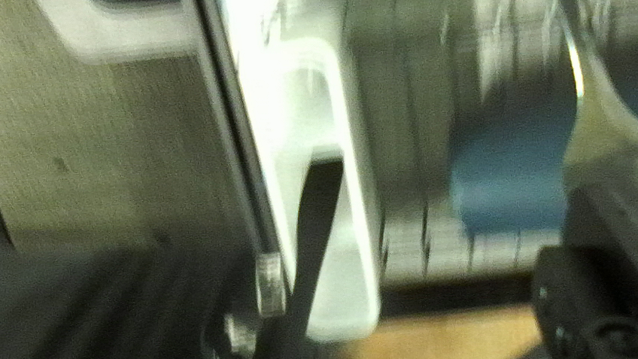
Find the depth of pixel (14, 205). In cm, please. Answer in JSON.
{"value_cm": 161.9}
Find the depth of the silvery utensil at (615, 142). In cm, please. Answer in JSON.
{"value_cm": 16.8}
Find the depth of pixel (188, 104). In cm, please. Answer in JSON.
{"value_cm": 147.8}
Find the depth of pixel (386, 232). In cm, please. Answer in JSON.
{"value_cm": 54.1}
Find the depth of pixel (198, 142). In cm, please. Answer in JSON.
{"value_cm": 150.7}
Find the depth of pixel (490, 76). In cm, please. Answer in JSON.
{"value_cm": 48.3}
